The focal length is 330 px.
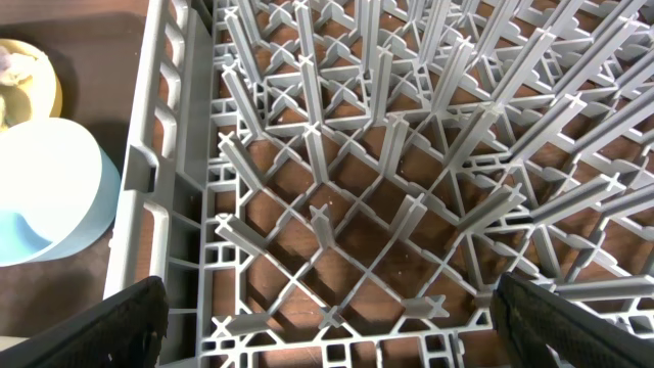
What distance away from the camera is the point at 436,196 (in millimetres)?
267

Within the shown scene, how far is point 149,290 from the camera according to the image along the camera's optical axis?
8.7cm

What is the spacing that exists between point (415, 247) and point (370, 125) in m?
0.110

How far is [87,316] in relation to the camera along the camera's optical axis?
72 mm

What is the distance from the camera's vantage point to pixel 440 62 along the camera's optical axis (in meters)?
0.306

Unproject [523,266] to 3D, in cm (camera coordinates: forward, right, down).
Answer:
(23.8, 14.5, 6.1)

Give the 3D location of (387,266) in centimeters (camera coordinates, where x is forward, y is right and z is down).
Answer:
(25.6, 5.0, 6.5)

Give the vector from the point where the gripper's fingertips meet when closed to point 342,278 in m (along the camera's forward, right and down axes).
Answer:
(0.160, 0.015, 0.039)

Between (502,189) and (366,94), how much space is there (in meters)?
0.155

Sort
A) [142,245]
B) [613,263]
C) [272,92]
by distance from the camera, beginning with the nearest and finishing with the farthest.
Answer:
[613,263]
[142,245]
[272,92]

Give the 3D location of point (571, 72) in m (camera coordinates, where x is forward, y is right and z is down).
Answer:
(0.261, 0.198, -0.088)

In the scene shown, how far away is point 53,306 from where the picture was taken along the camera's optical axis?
0.264 metres

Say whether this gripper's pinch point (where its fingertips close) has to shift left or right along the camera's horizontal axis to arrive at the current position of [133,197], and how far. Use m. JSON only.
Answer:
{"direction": "left", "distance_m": 0.107}

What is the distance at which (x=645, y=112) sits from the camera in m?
0.211

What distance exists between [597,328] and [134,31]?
44.4 cm

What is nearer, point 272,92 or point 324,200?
point 324,200

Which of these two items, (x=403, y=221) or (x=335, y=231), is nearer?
(x=403, y=221)

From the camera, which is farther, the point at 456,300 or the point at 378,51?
the point at 456,300

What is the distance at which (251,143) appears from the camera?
300 millimetres

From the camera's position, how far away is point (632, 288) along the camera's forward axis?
16.8cm

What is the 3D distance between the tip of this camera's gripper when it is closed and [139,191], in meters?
0.146

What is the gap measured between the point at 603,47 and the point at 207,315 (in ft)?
1.130

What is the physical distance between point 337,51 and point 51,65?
0.311m

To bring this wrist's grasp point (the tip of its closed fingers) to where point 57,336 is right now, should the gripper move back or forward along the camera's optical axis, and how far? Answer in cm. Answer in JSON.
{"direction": "back", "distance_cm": 3.0}

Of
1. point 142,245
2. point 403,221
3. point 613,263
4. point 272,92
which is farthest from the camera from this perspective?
point 272,92

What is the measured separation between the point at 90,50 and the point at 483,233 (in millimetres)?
434

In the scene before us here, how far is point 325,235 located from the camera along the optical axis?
21.9 centimetres
